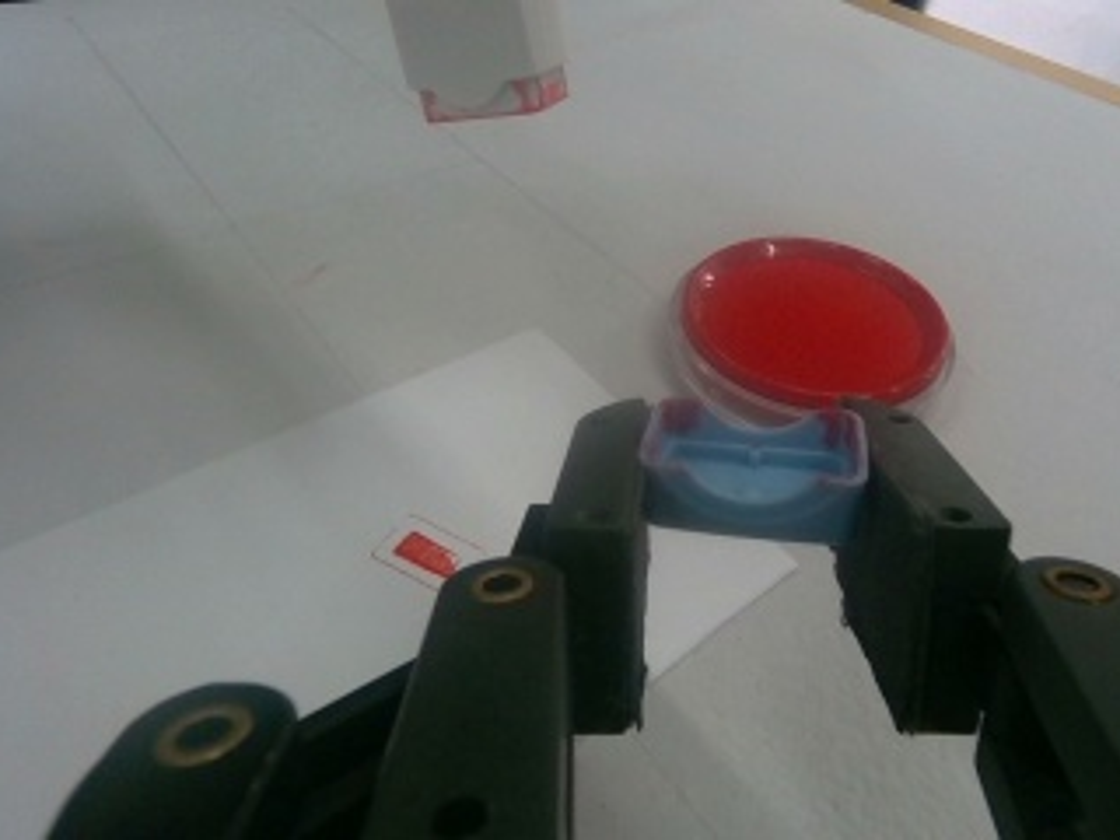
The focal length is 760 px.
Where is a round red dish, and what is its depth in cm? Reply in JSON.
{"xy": [813, 323], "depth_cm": 21.4}
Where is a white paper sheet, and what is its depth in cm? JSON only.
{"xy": [215, 582], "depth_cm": 15.6}
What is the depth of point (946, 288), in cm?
25.3
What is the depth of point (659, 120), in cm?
33.0
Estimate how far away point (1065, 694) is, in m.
0.053
